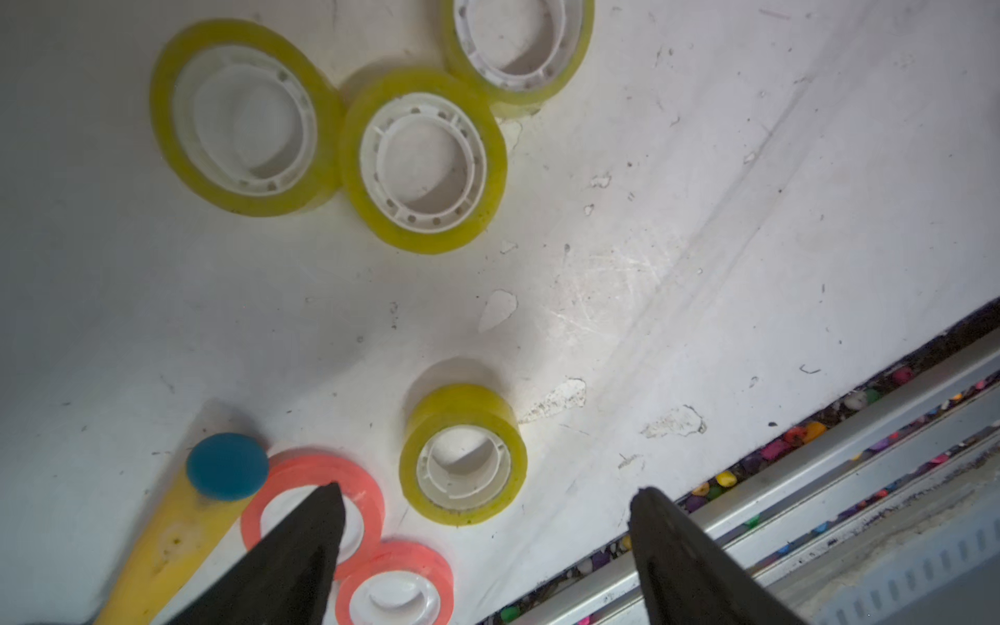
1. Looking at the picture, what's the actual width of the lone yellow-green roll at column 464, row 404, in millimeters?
Something like 46 millimeters.
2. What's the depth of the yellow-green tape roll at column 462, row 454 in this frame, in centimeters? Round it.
It's about 15 centimeters away.
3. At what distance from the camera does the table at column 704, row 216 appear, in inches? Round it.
The camera is 5 inches from the table at column 704, row 216.
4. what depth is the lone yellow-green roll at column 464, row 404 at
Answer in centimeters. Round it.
13 centimeters, roughly.
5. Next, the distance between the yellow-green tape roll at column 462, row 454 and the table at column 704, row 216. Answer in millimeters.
approx 132 millimeters
